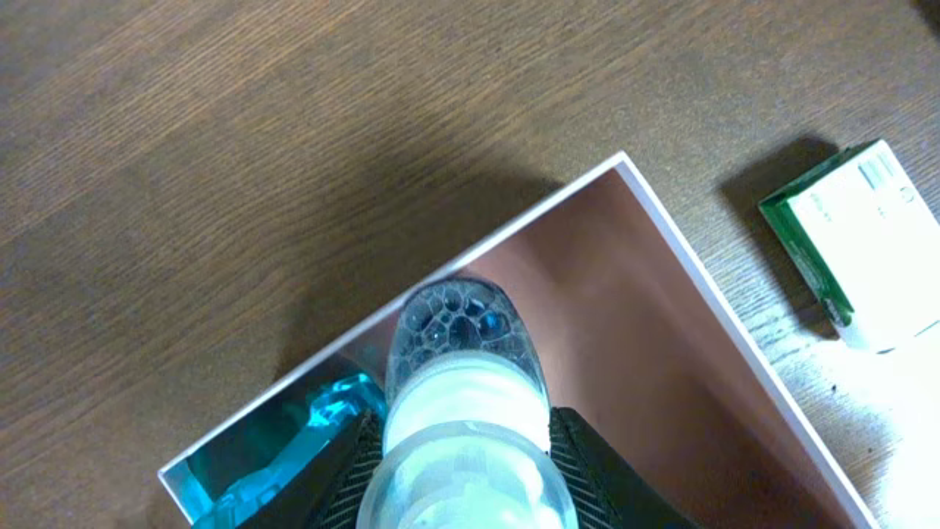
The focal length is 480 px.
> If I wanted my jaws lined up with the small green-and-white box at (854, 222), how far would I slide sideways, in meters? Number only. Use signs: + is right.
0.176
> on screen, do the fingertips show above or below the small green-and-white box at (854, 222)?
below
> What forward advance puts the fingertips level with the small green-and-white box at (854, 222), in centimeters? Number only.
13.3
